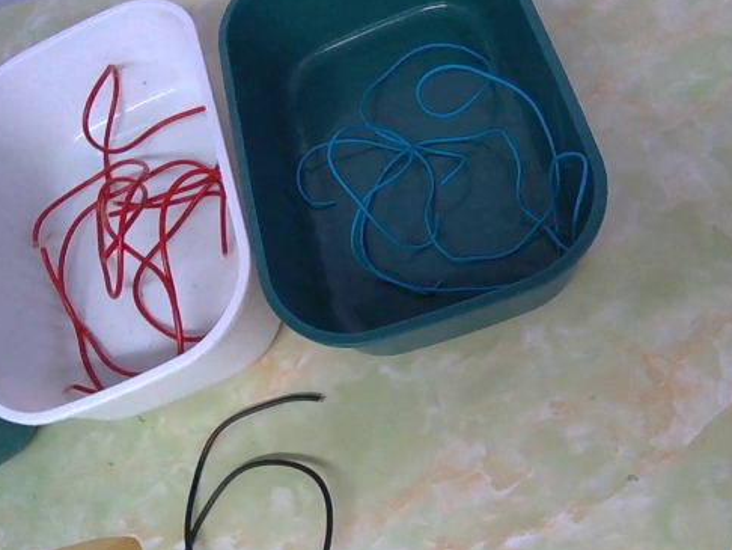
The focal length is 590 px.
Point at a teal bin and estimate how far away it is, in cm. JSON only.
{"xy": [308, 35], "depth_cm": 37.2}
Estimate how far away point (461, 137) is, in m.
0.34
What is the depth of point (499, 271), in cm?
31.6
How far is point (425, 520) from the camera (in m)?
0.29
